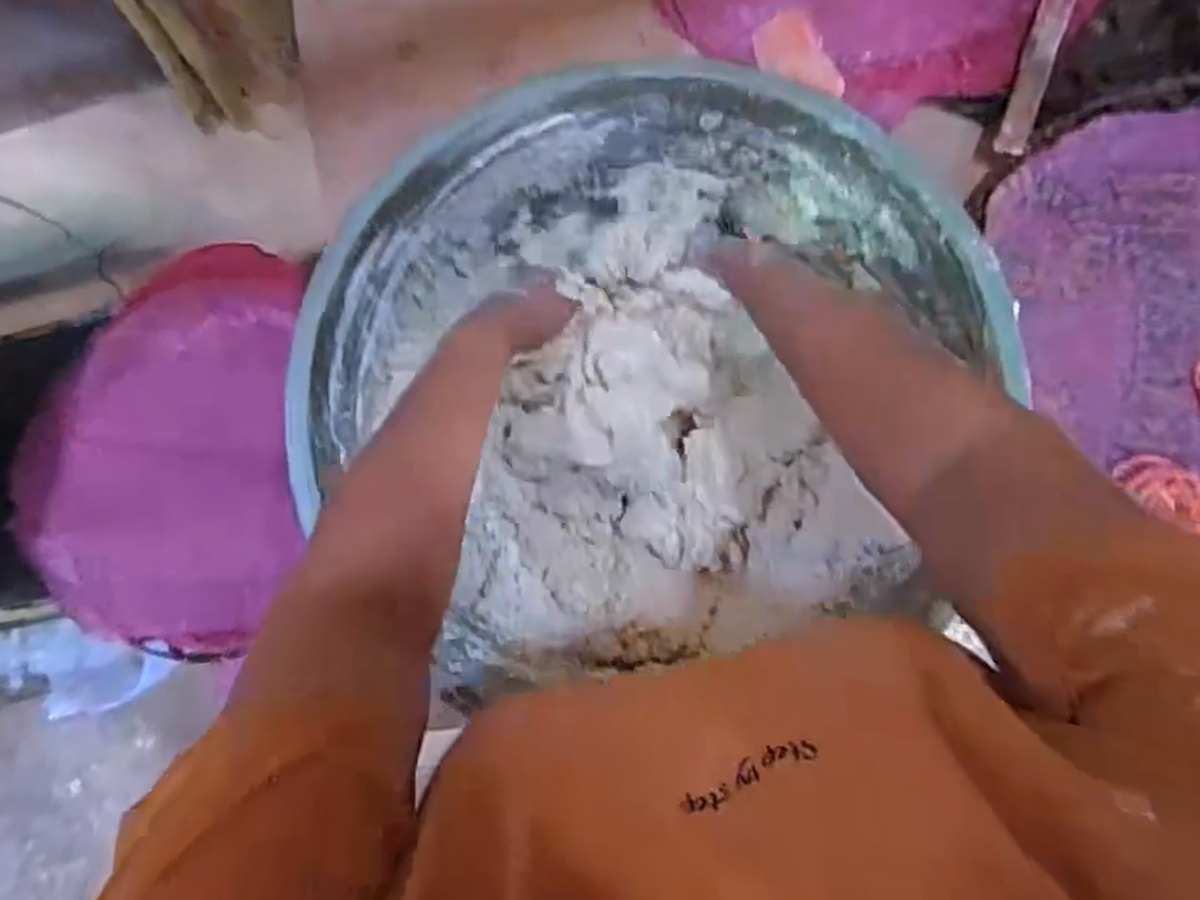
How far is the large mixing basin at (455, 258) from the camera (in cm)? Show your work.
Endpoints: (285, 384), (997, 258)
True size ≈ 48.2 cm
Apparent size = √((997 - 285)² + (384 - 258)²) = 723 px
Focal length ≈ 820 px
Distance from the camera = focal length × true size / apparent size = 820 × 48.2 / 723 = 54.7 cm
